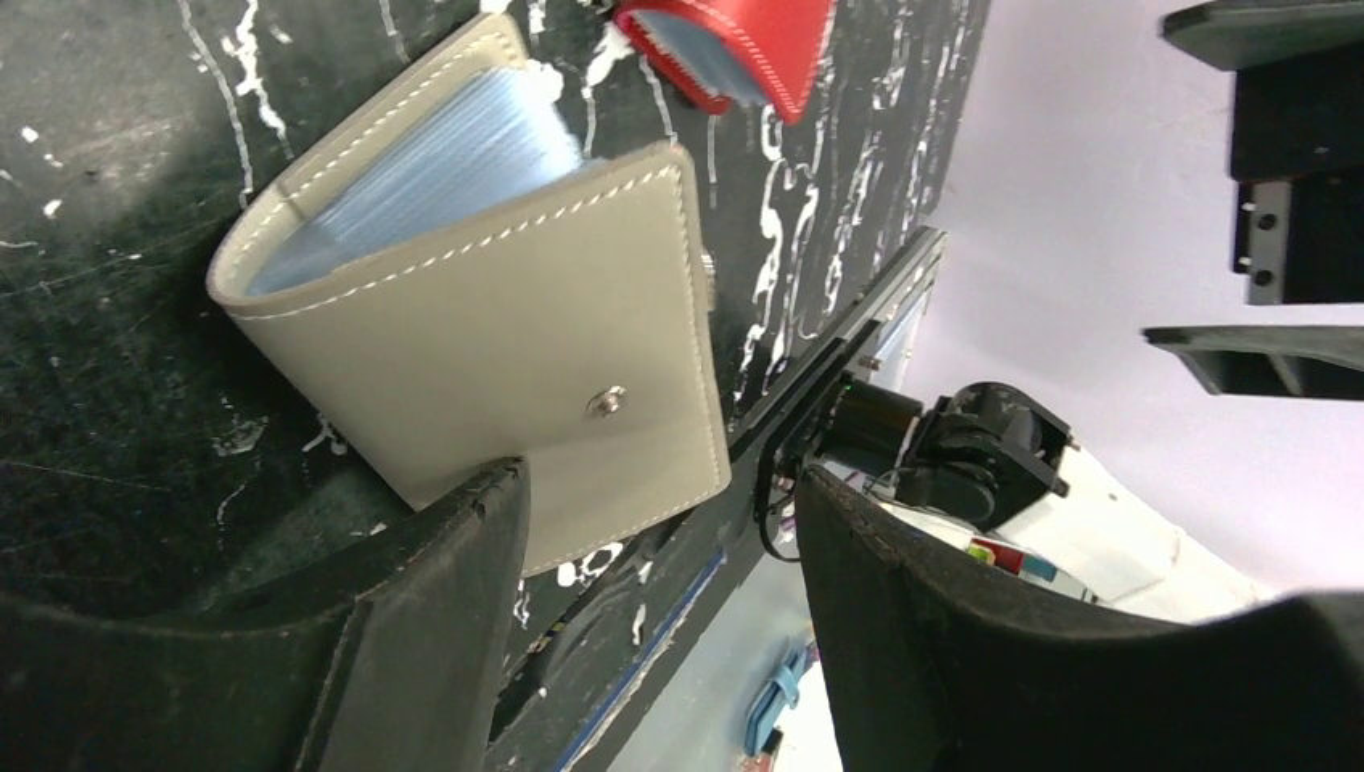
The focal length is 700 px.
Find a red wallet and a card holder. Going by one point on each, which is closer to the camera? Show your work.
Red wallet: at (735, 49), depth ≈ 16.4 cm
Card holder: at (457, 272), depth ≈ 10.8 cm
Compare the depths: 10.8 < 16.4
Closer to the camera: card holder
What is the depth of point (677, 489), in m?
0.170
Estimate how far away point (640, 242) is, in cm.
11.7
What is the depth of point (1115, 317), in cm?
62.5
